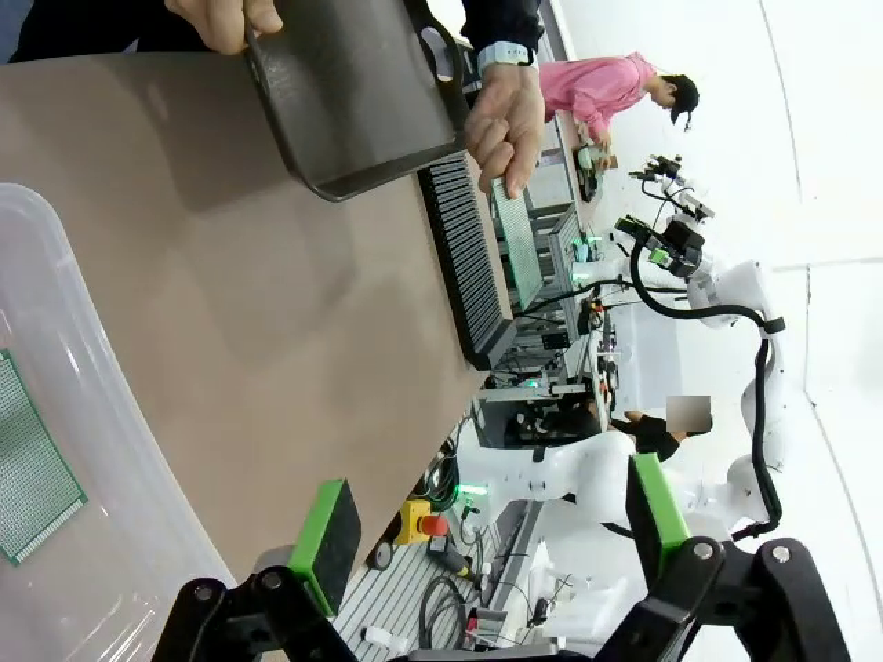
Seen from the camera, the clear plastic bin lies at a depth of 276 mm.
